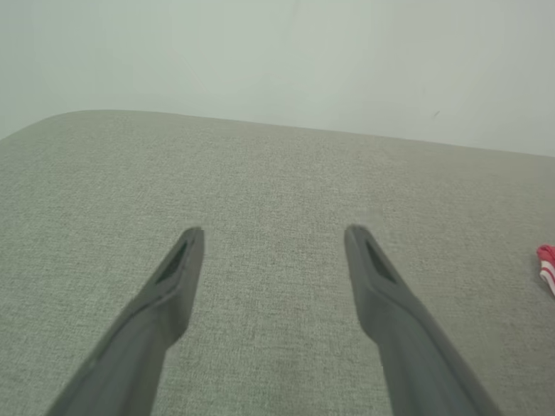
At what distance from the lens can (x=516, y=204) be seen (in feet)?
1.052

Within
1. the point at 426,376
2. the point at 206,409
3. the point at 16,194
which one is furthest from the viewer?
the point at 16,194

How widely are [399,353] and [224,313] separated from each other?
0.462ft

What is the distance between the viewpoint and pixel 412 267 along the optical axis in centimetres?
23.5

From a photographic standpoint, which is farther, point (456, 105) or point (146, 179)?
point (456, 105)

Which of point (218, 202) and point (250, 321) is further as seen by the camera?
point (218, 202)

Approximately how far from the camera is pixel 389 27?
0.550 meters

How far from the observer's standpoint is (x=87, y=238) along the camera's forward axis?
234mm

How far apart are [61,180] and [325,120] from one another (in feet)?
1.488

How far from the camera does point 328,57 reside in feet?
1.889

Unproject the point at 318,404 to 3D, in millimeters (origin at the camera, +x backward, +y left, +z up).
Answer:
(-162, -20, -96)

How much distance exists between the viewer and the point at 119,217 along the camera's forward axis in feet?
0.832

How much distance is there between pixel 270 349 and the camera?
181mm

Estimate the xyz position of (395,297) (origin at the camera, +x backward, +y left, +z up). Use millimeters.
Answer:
(-77, -27, -20)

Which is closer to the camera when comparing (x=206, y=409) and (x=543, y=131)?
(x=206, y=409)

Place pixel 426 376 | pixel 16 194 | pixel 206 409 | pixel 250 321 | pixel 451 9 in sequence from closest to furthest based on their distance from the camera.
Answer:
pixel 426 376
pixel 206 409
pixel 250 321
pixel 16 194
pixel 451 9

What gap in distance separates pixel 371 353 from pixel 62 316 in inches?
6.80

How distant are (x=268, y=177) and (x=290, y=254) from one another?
10.2 centimetres

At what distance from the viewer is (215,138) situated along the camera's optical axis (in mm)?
389

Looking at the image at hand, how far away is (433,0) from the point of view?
53.0 cm

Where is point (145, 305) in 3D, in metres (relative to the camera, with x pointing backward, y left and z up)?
(-0.076, 0.030, -0.022)

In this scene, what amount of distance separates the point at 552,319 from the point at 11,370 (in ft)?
1.024

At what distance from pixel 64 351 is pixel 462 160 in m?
0.421
